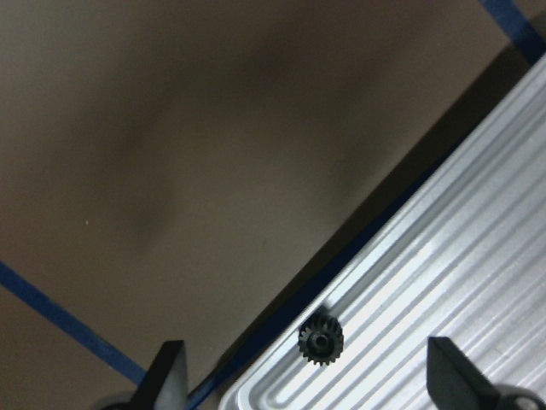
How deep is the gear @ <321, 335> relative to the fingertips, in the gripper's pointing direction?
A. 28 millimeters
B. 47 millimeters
A
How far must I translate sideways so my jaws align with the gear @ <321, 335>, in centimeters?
right 1.0 centimeters
